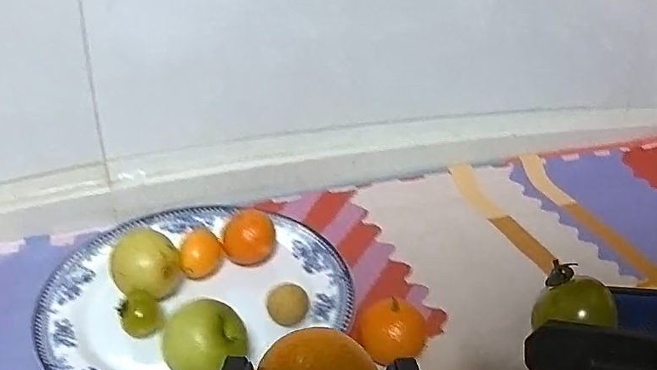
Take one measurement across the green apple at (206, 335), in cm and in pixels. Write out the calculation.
Real size ≈ 4.8 cm
Endpoints: (169, 369), (235, 311)
Size in pixels = √((235 − 169)² + (369 − 311)²) = 88 px
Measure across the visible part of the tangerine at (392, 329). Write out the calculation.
Real size ≈ 4.0 cm
Endpoints: (370, 304), (416, 356)
Size in pixels = √((416 − 370)² + (356 − 304)²) = 69 px
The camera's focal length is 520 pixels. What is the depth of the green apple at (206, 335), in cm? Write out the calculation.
Depth = focal length × real size ÷ size in pixels = 520 × 4.8 ÷ 88 = 28.4 cm
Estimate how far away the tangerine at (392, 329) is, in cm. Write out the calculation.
Depth = focal length × real size ÷ size in pixels = 520 × 4.0 ÷ 69 = 30.1 cm
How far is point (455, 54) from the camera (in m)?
0.452
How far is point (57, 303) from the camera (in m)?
0.331
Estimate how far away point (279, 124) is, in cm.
44.0
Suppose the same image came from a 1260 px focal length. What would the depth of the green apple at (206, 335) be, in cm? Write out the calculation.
Depth = focal length × real size ÷ size in pixels = 1260 × 4.8 ÷ 88 = 68.7 cm
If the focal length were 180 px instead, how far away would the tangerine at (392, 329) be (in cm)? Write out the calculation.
Depth = focal length × real size ÷ size in pixels = 180 × 4.0 ÷ 69 = 10.4 cm
